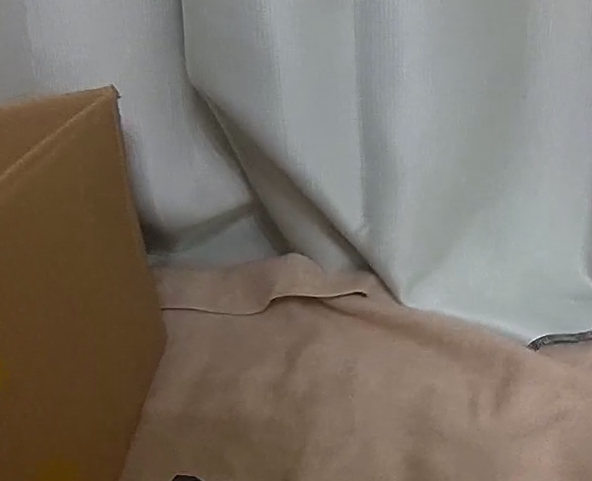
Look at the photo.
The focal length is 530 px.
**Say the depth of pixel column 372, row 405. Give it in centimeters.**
24.2 centimetres.

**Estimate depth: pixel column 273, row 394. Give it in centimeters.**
25.5 centimetres.

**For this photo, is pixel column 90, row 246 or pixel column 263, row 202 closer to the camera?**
Pixel column 90, row 246.

